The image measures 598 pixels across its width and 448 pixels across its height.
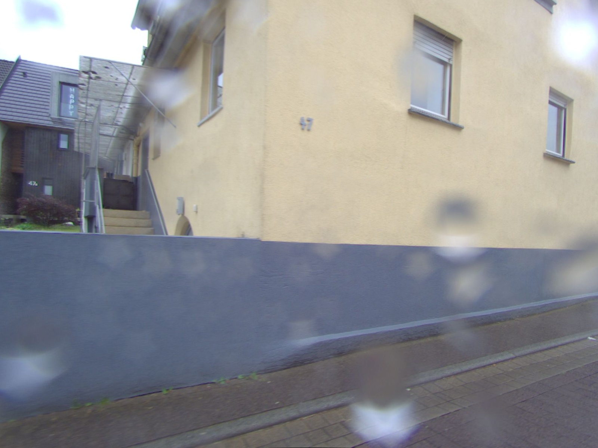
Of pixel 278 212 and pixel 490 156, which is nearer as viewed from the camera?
pixel 278 212

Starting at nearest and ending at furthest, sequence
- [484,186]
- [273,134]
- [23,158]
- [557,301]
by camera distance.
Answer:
1. [273,134]
2. [484,186]
3. [557,301]
4. [23,158]

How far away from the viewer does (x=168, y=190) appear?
7.23m

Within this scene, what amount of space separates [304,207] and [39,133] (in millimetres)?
25542

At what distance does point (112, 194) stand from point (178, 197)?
4921mm

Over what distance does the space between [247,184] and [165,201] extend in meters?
4.29

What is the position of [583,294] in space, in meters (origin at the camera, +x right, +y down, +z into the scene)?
(5.88, 1.39, 7.37)

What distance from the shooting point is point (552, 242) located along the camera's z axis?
686 cm

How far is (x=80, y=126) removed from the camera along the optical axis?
34.7ft

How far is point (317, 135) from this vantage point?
3898 millimetres

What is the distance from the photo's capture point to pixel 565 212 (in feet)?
23.2

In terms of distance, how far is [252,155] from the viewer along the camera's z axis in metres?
3.80

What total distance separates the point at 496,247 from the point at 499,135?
1725mm

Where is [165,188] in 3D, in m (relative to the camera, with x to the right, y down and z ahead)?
(-2.68, -0.68, 7.51)

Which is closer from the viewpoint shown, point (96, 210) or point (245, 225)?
point (245, 225)

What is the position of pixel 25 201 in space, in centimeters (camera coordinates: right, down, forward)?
(-1415, -113, 1969)

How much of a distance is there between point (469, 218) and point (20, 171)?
2874 cm

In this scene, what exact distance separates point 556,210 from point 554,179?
0.61m

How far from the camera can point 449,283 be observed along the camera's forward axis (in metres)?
5.12

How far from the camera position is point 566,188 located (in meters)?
7.12

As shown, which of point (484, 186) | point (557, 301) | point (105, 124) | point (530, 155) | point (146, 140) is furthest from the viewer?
point (105, 124)

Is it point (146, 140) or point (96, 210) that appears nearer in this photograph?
point (96, 210)

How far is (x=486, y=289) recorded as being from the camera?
5660mm
